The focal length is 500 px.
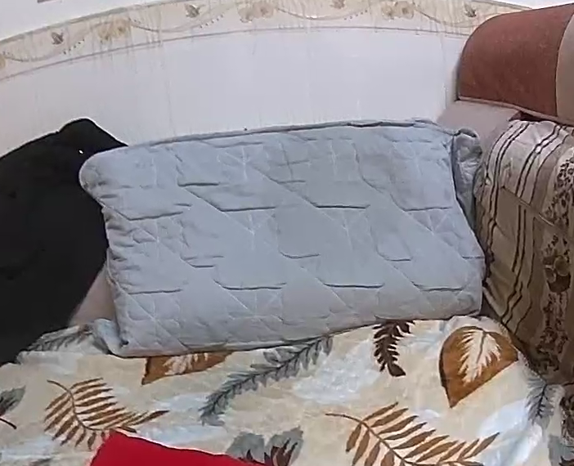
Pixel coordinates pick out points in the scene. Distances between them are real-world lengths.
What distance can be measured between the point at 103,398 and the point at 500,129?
0.744 m

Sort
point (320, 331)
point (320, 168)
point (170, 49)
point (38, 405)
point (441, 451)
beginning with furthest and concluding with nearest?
point (170, 49) > point (320, 168) > point (320, 331) > point (38, 405) > point (441, 451)

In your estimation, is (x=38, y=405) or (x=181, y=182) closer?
(x=38, y=405)

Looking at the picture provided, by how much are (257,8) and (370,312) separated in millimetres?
711

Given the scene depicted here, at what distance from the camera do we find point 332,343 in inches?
27.15

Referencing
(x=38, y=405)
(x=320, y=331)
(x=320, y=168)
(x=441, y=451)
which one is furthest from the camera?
(x=320, y=168)

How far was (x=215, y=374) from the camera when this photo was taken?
0.650m

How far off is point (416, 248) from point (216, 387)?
1.193 feet

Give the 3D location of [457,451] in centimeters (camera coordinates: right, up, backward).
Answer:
(19.2, -22.3, -48.6)

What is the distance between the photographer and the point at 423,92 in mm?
1095

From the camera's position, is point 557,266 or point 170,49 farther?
point 170,49

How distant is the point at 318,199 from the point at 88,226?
0.392 meters

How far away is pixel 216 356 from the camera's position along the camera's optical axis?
689 millimetres

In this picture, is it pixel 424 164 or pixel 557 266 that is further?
pixel 424 164

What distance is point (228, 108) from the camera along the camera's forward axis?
1.084 m

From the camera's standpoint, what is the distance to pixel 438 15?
1051 millimetres

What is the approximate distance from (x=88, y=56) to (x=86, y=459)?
34.72 inches

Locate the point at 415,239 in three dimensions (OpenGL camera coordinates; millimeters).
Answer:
(197, -2, -760)

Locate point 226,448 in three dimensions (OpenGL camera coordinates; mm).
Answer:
(-65, -235, -512)

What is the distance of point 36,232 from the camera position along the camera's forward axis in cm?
82.1

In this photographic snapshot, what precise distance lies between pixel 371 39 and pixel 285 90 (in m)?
0.227

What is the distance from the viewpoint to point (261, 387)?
621 millimetres

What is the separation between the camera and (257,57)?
3.479 feet
